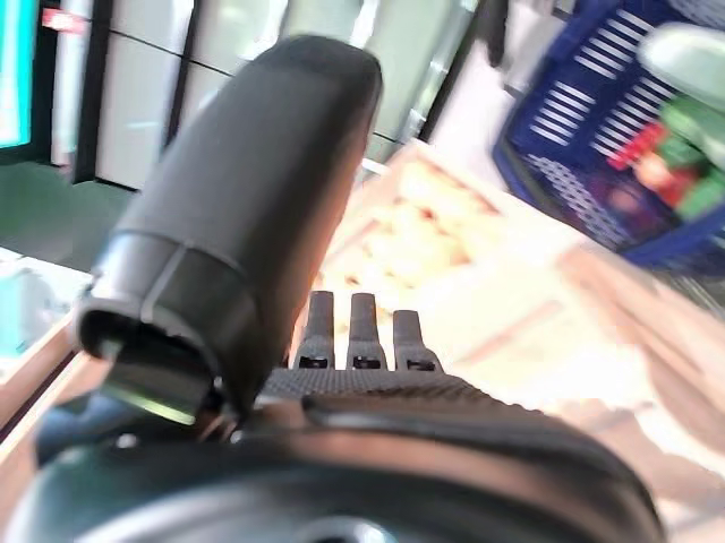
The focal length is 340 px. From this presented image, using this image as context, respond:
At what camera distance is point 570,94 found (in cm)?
55.7

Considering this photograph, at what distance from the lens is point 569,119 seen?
57.4 centimetres

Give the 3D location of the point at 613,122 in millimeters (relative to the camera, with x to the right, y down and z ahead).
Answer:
(460, -246, 562)

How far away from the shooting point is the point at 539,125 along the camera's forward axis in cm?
58.8

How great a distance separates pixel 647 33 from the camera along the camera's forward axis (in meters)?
0.48

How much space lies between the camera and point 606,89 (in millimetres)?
541

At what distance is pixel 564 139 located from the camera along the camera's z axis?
591mm

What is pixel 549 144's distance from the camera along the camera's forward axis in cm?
59.8

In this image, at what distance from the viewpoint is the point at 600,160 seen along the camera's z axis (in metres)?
0.59

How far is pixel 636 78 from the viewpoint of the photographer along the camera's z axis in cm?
52.2

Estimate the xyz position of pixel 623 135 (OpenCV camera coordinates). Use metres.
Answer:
(0.481, -0.228, 0.567)
